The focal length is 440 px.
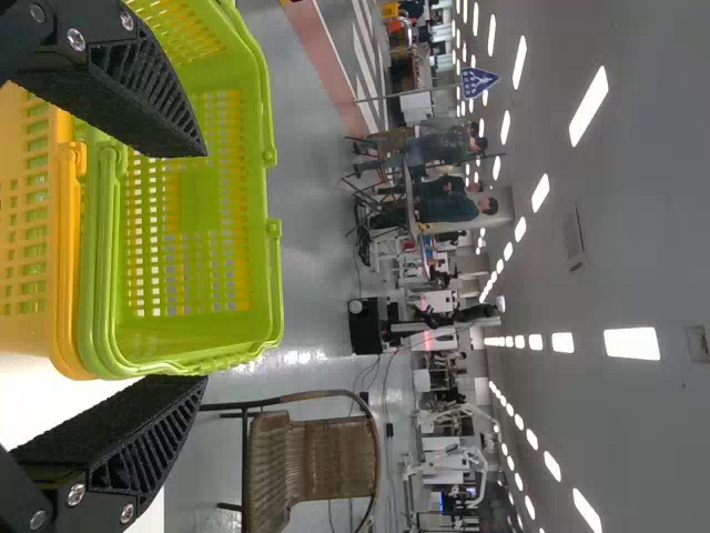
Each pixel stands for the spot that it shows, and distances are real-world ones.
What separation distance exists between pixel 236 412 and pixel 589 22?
4.669m

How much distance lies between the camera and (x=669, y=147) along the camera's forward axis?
10.113ft

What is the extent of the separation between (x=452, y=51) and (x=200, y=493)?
8.285 m

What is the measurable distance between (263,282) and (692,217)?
3.370 m

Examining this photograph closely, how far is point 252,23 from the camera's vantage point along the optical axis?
2911mm

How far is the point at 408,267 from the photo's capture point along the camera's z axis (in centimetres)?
748.7

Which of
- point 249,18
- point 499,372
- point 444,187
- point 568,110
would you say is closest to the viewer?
point 249,18

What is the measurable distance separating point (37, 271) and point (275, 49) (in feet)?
11.400

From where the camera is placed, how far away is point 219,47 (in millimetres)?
492

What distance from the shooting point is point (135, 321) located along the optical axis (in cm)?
50.2

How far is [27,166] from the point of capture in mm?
276

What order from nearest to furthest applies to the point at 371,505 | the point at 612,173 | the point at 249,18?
the point at 371,505, the point at 249,18, the point at 612,173

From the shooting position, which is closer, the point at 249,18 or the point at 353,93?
the point at 249,18

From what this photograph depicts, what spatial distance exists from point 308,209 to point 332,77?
2.198 metres

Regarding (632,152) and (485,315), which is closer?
(632,152)

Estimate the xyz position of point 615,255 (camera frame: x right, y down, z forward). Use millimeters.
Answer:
(2465, -78, 4194)

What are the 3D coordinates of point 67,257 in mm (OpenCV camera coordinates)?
(-171, -4, 254)

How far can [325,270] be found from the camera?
393.1 centimetres

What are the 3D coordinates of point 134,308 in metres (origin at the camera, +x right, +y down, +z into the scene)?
(-0.261, 0.051, 0.504)

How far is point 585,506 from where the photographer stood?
222.46 inches

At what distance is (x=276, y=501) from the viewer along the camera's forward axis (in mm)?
1570

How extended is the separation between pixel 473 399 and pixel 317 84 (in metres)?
6.336

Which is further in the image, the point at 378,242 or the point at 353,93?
the point at 378,242
